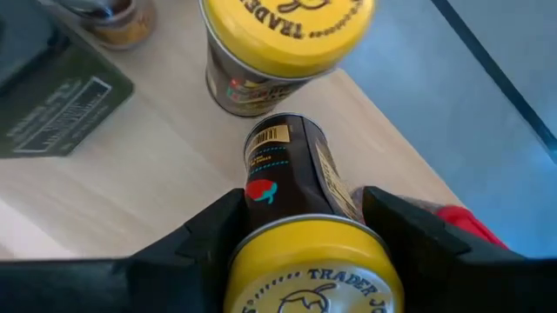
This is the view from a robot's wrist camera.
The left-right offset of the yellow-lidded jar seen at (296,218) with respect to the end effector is 0.6 cm left.
